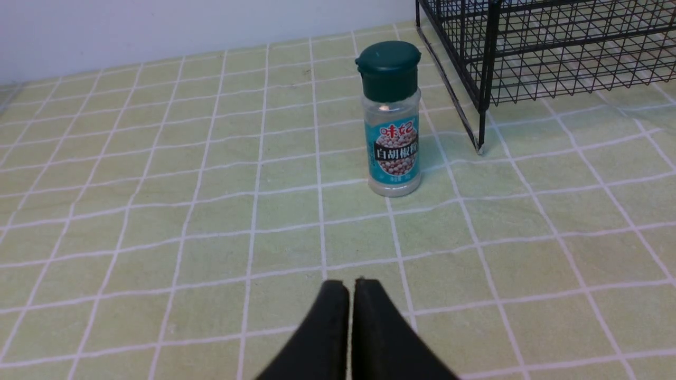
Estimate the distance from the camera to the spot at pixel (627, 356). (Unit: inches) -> 9.3
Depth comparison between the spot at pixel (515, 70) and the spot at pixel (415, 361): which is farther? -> spot at pixel (515, 70)
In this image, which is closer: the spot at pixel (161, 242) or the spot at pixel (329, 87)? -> spot at pixel (161, 242)
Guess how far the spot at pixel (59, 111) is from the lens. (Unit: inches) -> 19.3
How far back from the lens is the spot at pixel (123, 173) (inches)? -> 15.7
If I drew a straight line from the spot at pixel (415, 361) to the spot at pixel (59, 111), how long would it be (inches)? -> 20.5
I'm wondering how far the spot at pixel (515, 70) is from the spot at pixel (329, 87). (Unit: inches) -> 6.9
